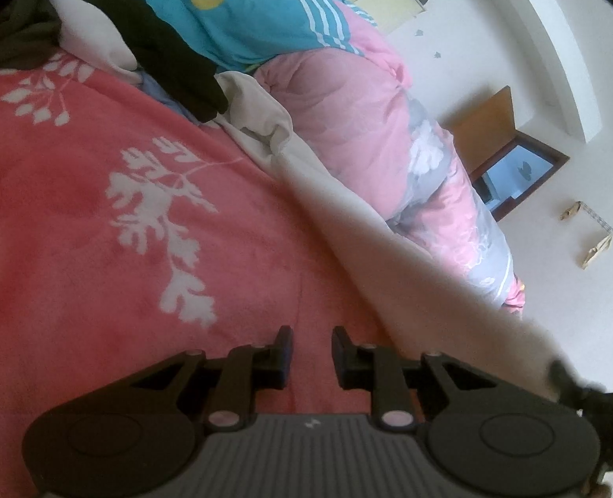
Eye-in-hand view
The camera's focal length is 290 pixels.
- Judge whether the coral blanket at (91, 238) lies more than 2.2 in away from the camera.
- yes
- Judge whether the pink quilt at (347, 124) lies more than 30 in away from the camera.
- no
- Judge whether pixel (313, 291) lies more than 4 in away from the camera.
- yes
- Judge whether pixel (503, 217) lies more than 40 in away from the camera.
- yes
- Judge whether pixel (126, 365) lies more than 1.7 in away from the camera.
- yes
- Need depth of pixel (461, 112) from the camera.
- roughly 2.262 m
